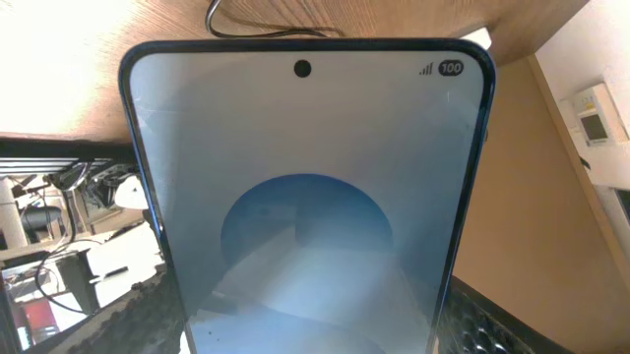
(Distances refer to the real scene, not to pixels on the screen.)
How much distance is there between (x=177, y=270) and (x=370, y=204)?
0.054 m

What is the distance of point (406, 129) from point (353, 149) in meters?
0.012

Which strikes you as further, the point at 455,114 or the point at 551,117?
the point at 551,117

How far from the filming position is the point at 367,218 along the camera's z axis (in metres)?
0.076

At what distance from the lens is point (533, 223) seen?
0.841m

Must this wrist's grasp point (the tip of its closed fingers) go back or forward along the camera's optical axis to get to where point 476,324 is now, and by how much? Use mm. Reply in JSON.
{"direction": "back", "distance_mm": 23}

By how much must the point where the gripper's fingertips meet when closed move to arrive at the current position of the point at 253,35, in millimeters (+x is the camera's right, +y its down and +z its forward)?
(-59, -170, 210)

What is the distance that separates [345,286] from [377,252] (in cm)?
1.4

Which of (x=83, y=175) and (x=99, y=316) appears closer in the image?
(x=99, y=316)

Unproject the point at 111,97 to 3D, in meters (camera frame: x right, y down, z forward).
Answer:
(-0.211, -0.083, 0.327)

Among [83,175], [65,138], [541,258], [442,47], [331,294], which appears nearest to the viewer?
[442,47]

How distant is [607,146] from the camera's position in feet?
2.100

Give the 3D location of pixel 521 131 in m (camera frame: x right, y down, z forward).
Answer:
(0.554, -0.125, 0.854)

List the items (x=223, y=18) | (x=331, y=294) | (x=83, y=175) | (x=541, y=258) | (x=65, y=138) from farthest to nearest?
(x=541, y=258)
(x=83, y=175)
(x=65, y=138)
(x=223, y=18)
(x=331, y=294)

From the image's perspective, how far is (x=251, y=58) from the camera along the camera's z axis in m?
0.062

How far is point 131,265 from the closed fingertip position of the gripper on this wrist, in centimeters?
56.0

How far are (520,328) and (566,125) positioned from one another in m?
0.977

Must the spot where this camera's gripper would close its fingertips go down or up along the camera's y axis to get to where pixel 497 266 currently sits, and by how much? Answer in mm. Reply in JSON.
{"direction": "down", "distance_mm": 210}

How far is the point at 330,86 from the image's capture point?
63mm

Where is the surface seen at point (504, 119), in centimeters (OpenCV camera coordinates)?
(51.5, -15.9, 86.6)

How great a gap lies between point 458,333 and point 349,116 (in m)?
0.062

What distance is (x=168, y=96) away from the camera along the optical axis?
0.065 m

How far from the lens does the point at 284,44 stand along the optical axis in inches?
2.37

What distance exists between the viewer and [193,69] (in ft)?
0.206

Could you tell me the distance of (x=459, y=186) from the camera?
0.071m

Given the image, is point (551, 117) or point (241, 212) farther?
point (551, 117)

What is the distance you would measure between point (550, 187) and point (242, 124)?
99.4 cm
